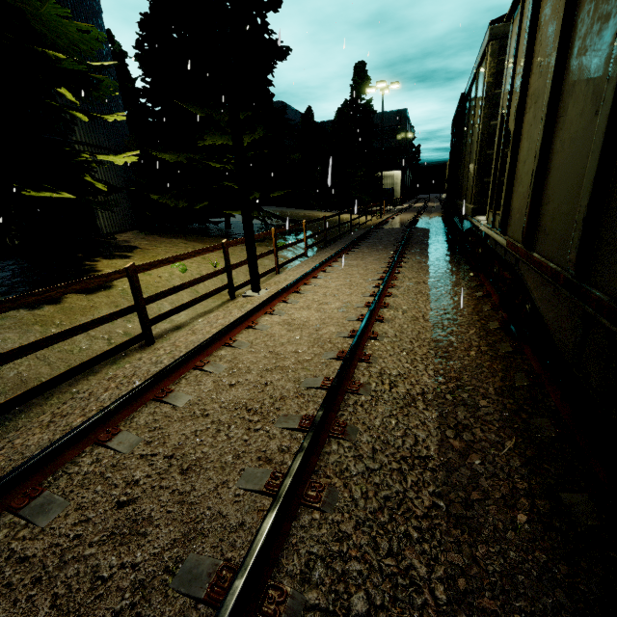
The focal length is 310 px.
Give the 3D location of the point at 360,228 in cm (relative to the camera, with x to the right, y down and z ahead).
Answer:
(356, -555, 2127)

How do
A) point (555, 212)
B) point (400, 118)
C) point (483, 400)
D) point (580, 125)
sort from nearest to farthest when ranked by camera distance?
point (580, 125) < point (555, 212) < point (483, 400) < point (400, 118)

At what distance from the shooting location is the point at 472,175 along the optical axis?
670 centimetres

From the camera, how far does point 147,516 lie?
222cm

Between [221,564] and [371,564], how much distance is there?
35.5 inches

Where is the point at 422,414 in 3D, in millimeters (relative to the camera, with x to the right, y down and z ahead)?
(1170, 1081, 3160)

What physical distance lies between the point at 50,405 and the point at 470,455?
4731 mm

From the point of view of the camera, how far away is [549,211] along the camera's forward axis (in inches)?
102

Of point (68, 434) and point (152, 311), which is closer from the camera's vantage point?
point (68, 434)

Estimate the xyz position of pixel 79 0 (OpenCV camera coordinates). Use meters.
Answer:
(-8.04, -10.82, 10.84)

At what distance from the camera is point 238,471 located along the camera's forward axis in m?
2.54

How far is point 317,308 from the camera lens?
6.11 meters

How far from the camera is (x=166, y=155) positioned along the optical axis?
11727 mm

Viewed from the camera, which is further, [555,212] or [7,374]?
[7,374]

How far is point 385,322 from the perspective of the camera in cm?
519

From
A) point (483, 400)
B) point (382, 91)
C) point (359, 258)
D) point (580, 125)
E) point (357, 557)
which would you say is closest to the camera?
point (357, 557)

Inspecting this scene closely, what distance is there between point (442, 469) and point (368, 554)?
100 cm

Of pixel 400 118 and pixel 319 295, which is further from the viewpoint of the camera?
pixel 400 118

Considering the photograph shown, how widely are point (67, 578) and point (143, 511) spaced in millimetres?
489

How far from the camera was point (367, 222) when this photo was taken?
24.8 meters

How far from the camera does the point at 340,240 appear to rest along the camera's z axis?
15.9m

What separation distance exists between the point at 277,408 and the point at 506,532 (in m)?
2.10

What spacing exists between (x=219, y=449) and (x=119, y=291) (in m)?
5.27
